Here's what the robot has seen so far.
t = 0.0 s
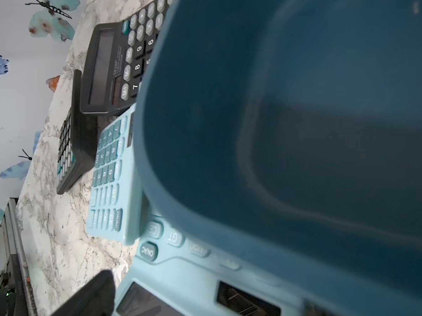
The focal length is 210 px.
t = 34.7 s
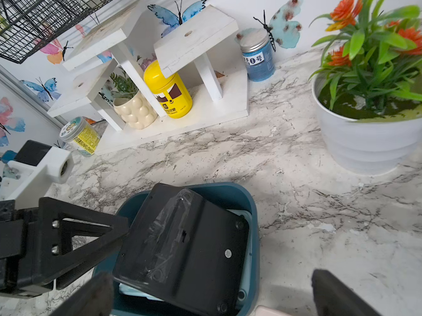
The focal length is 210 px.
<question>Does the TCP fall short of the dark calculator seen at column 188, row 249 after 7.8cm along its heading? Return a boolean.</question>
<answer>True</answer>
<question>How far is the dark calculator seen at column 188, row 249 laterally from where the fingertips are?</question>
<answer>Left 2.3cm</answer>
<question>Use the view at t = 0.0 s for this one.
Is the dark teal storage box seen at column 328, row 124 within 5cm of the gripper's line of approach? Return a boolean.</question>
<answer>False</answer>
